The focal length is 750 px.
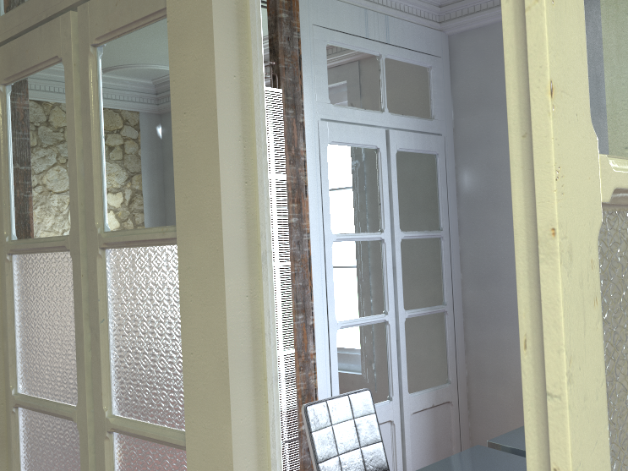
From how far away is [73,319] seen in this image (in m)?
1.88

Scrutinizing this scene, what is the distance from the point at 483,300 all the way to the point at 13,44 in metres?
3.09

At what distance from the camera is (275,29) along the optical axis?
11.3ft

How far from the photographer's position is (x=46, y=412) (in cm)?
198

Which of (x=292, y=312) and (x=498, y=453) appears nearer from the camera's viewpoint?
(x=498, y=453)

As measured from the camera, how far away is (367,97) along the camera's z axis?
4.94 metres

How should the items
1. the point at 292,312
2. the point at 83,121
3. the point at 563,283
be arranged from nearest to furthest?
the point at 563,283, the point at 83,121, the point at 292,312

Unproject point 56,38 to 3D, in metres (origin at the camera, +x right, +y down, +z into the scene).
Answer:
(-0.65, -0.50, 1.88)

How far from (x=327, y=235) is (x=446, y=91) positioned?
138 cm

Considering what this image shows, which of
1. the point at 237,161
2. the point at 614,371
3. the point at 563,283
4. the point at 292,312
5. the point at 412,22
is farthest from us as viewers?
the point at 412,22

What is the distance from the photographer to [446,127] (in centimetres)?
444

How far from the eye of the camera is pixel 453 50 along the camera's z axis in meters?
4.47

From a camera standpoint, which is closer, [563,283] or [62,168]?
[563,283]

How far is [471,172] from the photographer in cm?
441

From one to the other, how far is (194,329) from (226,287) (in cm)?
12

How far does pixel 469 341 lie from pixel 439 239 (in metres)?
0.64

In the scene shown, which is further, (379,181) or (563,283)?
(379,181)

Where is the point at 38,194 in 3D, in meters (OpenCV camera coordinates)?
(-0.74, -0.11, 2.00)

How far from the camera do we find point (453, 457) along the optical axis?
10.2 feet

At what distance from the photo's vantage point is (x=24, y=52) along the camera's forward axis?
2005 millimetres

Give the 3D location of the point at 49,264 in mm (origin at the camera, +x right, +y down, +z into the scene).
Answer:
(-697, 76, 1960)

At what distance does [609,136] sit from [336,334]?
317cm

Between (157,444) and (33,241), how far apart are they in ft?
2.34
